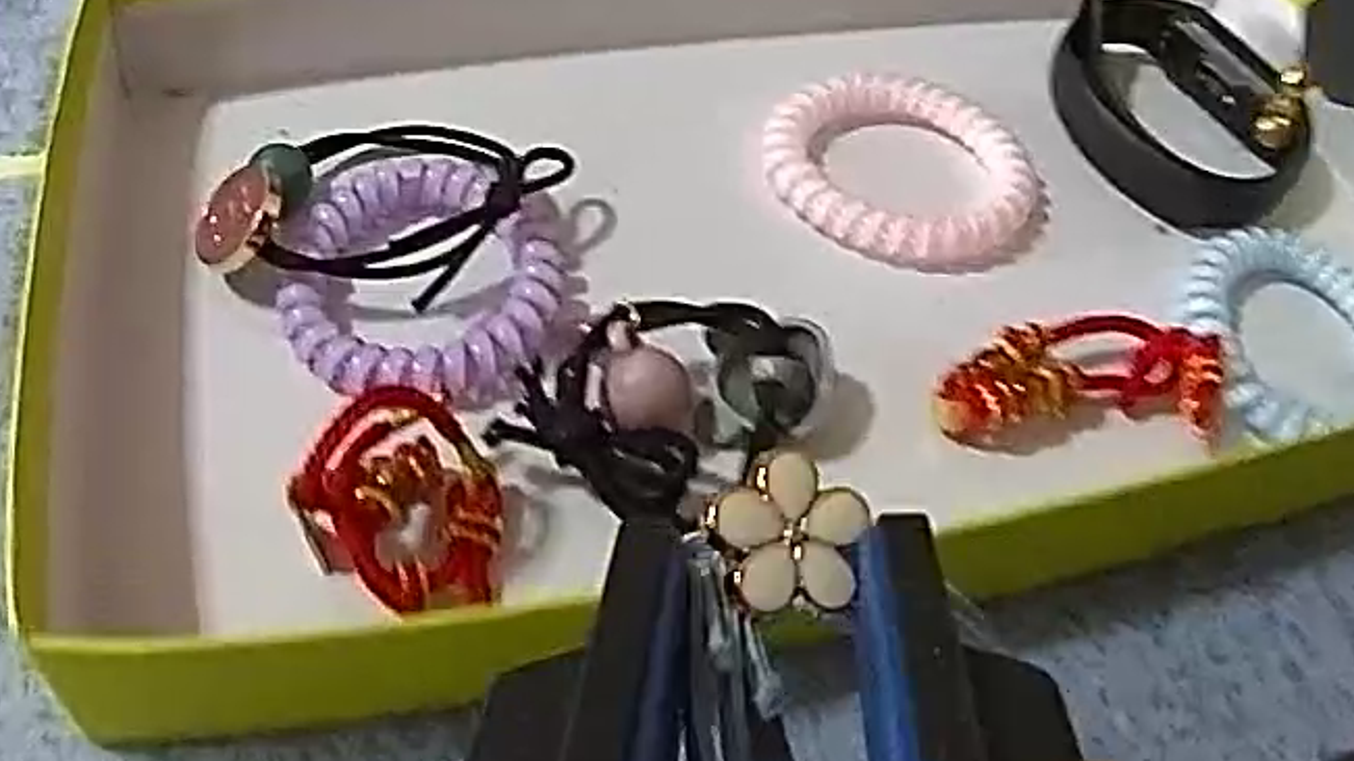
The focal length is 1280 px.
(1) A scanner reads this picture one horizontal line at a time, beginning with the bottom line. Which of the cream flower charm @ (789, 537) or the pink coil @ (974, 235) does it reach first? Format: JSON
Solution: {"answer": "the cream flower charm"}
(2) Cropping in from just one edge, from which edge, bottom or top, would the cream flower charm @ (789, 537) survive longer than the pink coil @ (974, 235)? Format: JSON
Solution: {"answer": "top"}
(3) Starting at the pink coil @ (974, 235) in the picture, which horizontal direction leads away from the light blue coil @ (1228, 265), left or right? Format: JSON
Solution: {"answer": "left"}
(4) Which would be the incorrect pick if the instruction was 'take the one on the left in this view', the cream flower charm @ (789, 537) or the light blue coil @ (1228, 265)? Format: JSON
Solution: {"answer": "the light blue coil"}
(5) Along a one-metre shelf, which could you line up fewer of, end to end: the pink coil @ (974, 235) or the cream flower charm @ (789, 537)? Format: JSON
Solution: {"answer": "the pink coil"}
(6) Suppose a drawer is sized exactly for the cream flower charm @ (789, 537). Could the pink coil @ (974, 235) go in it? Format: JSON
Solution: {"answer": "no"}
